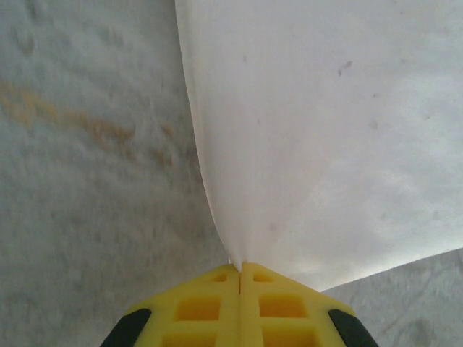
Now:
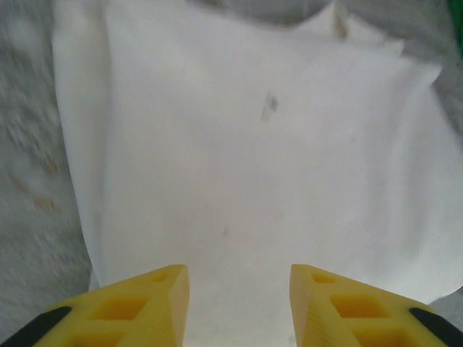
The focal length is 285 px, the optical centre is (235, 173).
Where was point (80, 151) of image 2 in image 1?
out of view
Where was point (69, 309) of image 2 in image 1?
on the gripper
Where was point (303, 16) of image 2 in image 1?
out of view
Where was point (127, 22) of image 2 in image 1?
out of view
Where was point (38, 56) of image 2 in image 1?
out of view
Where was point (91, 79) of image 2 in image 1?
out of view
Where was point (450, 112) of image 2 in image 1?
out of view
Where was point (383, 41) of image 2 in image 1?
out of view
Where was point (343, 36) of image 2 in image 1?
out of view
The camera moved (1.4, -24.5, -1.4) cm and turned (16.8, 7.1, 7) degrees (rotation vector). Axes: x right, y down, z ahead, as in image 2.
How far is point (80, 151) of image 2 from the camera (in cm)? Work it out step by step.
Match in image 1: out of view, so can't triangulate
Estimated depth ≈ 15.1 cm
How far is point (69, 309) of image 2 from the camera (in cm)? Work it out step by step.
Match in image 1: it moves with the camera, so can't triangulate
Estimated depth ≈ 6.3 cm
